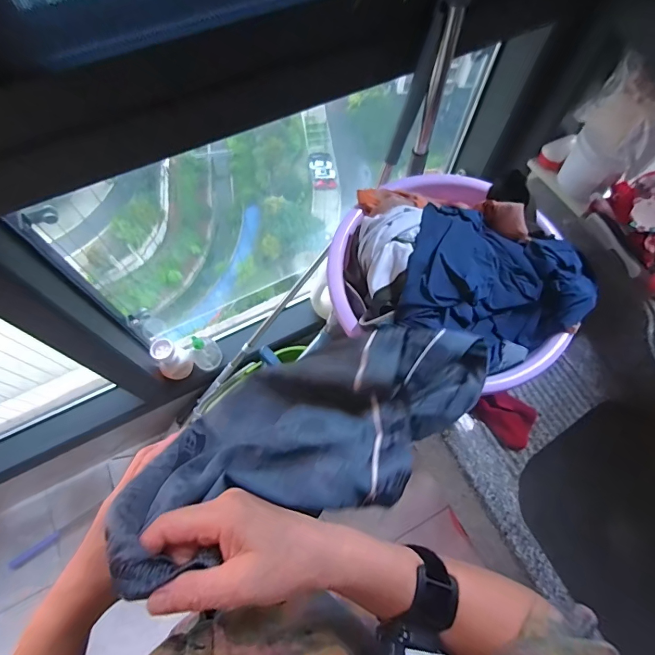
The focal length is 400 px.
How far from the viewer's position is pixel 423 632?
1.008 feet

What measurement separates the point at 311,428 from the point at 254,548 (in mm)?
184

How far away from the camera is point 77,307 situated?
1.040 metres

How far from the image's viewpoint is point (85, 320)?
107.1cm

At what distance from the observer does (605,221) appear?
0.814 meters

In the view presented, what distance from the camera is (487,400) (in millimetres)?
720

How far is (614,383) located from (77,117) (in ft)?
3.366

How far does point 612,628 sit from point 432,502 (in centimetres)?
56.1

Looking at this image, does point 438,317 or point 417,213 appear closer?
point 438,317

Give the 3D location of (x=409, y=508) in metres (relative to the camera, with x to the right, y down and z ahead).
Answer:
(0.280, 0.613, 1.373)

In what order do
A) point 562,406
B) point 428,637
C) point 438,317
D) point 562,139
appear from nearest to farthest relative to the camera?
point 428,637, point 438,317, point 562,406, point 562,139

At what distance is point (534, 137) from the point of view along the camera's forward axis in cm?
89.5

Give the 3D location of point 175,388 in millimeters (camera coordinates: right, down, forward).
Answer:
(-487, 194, 1299)

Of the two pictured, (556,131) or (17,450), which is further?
(17,450)

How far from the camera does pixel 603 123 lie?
77.3cm

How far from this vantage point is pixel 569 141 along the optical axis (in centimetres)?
86.0

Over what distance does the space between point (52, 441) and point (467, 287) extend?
130.6 cm

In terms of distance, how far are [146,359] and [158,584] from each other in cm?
104.6

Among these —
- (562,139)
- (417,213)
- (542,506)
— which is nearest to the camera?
(417,213)

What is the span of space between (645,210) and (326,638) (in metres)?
0.923

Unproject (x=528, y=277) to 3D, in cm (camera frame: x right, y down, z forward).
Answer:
(30.8, -7.7, 61.0)

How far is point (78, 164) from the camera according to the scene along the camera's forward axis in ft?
1.707
